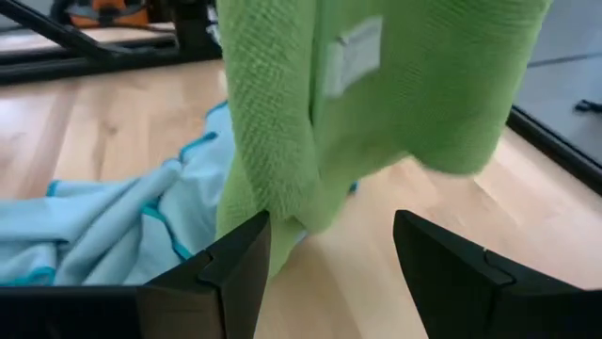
Distance of the green towel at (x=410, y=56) from the gripper fingertips?
=> 7.0 cm
Could you estimate how far the cloth at (x=107, y=234) is from the camera?
=> 23.0 cm
How far laterally do the gripper fingers have to travel to be aligned with the cloth at (x=107, y=234)?
=> left: 15.9 cm
Would you say the end effector should go up or down, in its camera view, to point directly at the cloth at (x=107, y=234)?
=> down
